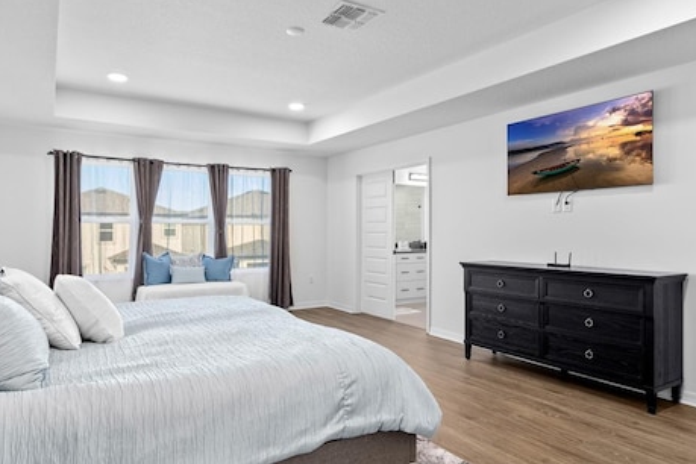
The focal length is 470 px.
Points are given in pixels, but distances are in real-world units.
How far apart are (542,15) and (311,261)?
15.2 ft

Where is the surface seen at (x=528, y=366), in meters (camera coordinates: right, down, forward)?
(1.57, 1.19, 4.24)

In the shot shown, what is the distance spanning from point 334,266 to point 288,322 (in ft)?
15.4

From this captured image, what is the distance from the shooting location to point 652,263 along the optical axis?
12.2 ft

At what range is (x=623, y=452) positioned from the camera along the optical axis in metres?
2.61

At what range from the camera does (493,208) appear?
4.86 metres

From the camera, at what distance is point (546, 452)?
101 inches

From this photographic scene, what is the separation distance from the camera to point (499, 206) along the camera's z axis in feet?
15.8

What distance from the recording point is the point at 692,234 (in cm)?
351

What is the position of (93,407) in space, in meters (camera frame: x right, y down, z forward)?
(-0.81, 0.56, 1.38)

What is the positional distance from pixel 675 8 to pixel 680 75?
791 mm

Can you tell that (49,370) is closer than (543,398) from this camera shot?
Yes

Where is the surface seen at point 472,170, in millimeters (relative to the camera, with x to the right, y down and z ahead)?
(1278, -633, 5093)

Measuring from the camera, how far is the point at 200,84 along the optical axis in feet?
15.1

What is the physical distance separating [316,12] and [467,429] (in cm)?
286

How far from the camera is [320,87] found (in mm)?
4794

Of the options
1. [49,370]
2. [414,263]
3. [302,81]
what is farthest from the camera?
[414,263]

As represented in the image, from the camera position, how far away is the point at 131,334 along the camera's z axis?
7.76 ft

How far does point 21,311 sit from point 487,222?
13.9 feet

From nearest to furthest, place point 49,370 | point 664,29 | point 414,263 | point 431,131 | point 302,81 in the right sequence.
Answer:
point 49,370 → point 664,29 → point 302,81 → point 431,131 → point 414,263

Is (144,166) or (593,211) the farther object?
(144,166)

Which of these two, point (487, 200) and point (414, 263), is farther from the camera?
point (414, 263)

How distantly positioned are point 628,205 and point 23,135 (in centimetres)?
601
